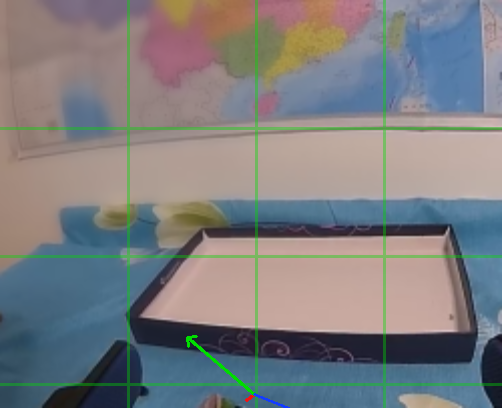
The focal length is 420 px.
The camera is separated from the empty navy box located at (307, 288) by 42 centimetres.
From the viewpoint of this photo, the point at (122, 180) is 65 centimetres away.
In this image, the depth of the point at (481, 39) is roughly 43 centimetres.
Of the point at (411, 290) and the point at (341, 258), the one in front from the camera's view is the point at (411, 290).
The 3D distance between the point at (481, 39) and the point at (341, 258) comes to 32 centimetres.
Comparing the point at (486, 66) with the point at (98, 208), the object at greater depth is the point at (98, 208).
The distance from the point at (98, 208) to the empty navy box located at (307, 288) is 41 centimetres.
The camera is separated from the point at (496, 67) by 43 centimetres.
